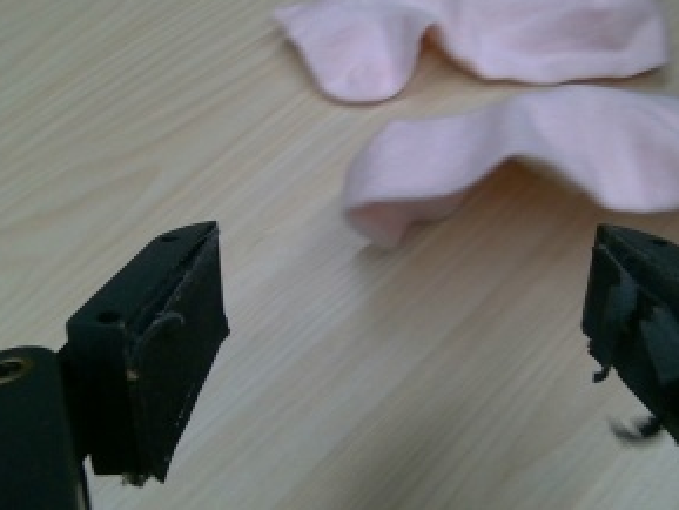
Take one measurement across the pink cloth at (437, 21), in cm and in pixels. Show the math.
Real span ≈ 15.9 cm
Opposite edges: (289, 37), (652, 0)
Span in the image = √((652 − 289)² + (37 − 0)²) = 365 px
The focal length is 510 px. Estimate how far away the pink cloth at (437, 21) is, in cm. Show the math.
Depth = focal length × real span / span in the image = 510 × 15.9 / 365 = 22.2 cm
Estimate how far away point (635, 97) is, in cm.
16.7
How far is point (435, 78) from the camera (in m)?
0.230
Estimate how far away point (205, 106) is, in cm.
23.0
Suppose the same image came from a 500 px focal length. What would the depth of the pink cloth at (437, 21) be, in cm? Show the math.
Depth = focal length × real span / span in the image = 500 × 15.9 / 365 = 21.8 cm
